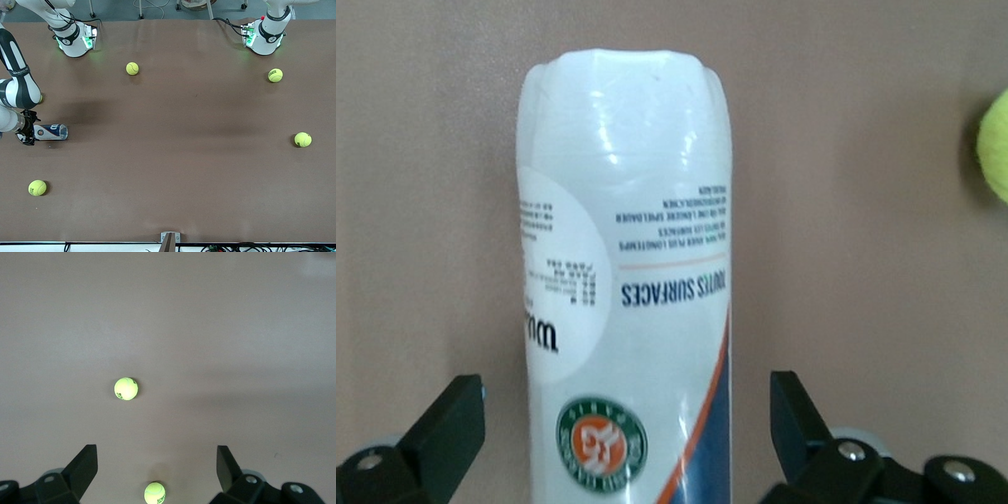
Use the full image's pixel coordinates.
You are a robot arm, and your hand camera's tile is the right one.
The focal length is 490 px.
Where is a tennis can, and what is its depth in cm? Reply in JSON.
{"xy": [625, 277], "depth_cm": 14.1}
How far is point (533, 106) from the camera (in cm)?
15.2
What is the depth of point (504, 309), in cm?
20.6
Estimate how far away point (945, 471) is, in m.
0.095
